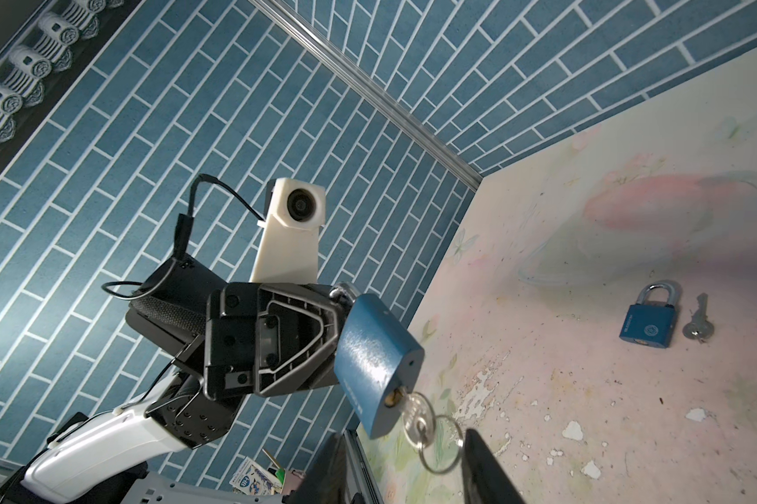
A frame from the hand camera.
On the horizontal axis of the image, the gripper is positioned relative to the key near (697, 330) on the left.
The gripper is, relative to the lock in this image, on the left.
